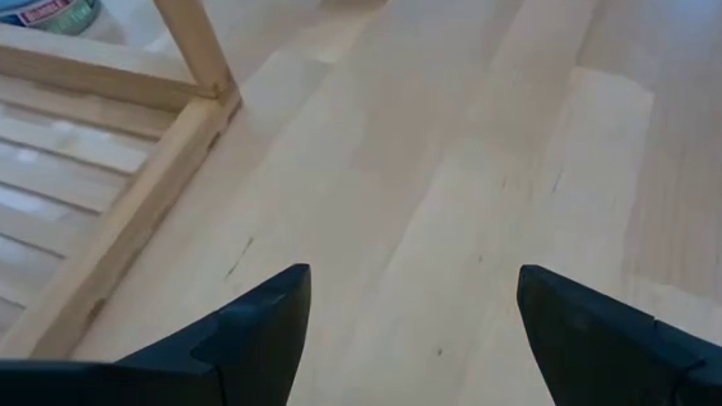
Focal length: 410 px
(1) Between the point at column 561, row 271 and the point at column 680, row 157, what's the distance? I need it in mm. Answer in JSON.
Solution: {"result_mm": 97}
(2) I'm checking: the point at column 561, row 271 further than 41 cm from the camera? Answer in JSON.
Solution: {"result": false}
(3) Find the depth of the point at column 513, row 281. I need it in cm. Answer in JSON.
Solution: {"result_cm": 17.7}
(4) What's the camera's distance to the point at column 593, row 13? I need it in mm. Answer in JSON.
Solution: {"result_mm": 280}
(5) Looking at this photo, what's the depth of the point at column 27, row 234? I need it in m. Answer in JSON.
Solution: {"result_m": 0.204}
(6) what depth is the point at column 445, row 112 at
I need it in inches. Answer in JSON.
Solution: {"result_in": 9.3}
